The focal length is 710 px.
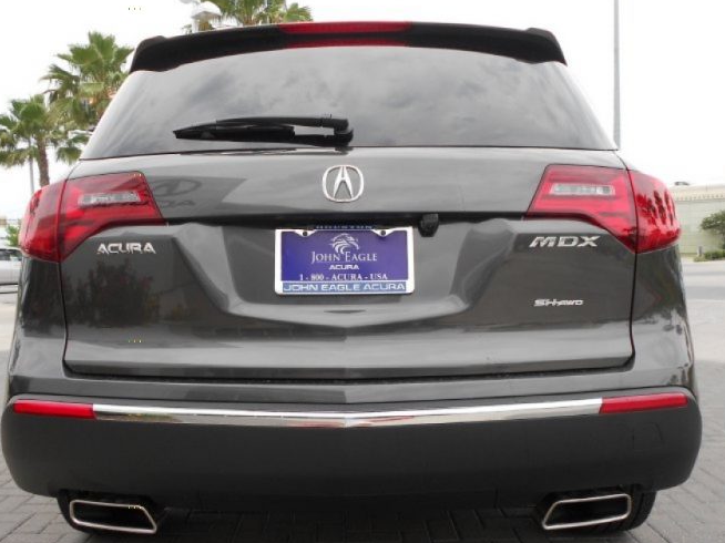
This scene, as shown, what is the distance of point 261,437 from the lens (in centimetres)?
186

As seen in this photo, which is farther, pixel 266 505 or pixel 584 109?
pixel 584 109

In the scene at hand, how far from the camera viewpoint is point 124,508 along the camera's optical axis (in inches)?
85.9

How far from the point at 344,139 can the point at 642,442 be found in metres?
1.21

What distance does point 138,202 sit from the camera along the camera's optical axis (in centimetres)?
204

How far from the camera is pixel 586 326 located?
202cm

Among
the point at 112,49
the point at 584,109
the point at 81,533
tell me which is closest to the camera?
the point at 584,109

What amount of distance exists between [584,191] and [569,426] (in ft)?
2.23

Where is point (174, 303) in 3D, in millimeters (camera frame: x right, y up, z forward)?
(-533, -90, 1994)

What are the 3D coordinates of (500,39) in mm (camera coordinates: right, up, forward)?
(464, 782, 2403)

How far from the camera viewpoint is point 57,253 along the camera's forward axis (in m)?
2.08

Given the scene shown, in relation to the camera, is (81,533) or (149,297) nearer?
(149,297)

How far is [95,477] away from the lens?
6.48 ft

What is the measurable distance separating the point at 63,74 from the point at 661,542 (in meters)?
22.4

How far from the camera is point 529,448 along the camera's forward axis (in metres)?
1.89

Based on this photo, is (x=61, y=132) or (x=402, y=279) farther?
(x=61, y=132)

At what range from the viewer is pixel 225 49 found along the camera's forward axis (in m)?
2.40

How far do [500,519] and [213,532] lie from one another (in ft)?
3.98

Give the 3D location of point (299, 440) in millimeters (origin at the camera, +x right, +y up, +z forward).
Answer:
(-165, -445, 1847)

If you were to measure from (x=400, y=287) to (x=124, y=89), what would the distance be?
4.02 feet

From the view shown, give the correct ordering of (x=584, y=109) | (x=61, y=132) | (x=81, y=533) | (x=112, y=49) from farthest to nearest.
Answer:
(x=61, y=132) > (x=112, y=49) > (x=81, y=533) > (x=584, y=109)

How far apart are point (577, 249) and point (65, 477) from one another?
1.61 meters

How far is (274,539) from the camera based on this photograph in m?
2.81
